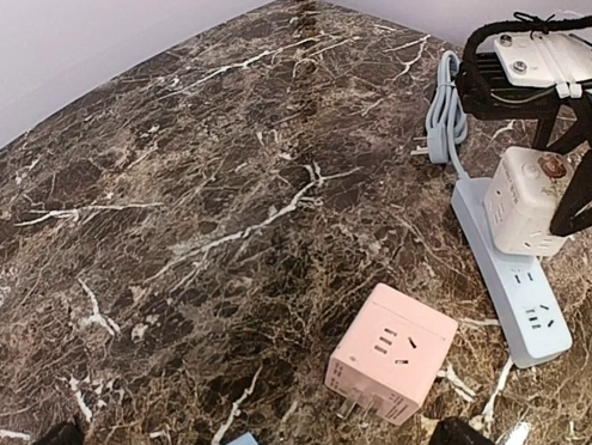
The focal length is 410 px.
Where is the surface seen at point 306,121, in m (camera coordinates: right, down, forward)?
(0.013, -0.113, 0.454)

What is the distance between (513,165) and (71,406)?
36.0 centimetres

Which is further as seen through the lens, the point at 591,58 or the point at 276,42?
the point at 276,42

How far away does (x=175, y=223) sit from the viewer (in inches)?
14.21

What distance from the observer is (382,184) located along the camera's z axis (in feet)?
1.276

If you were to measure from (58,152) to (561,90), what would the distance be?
49.9 centimetres

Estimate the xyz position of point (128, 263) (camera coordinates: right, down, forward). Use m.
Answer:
(-0.144, 0.035, 0.332)

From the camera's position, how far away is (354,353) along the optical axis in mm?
221

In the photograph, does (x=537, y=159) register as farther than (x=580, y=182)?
Yes

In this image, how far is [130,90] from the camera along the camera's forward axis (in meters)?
0.516

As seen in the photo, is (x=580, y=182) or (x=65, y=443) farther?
(x=580, y=182)

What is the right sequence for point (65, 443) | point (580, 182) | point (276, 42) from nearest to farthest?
point (65, 443) → point (580, 182) → point (276, 42)

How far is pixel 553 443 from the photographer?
22.8 centimetres

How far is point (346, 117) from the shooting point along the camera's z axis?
45.8cm

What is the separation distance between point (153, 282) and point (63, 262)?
9.7 cm

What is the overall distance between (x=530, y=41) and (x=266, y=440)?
28.6 centimetres

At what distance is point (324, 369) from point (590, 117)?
231 millimetres

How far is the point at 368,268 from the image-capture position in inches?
12.91

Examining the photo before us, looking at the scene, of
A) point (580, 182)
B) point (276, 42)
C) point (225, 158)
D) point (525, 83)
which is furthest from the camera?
point (276, 42)

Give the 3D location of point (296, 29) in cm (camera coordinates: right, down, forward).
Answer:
(0.5, -31.3, 61.8)

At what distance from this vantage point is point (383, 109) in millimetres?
468

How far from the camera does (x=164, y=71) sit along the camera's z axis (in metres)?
0.544

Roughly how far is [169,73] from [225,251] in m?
0.330
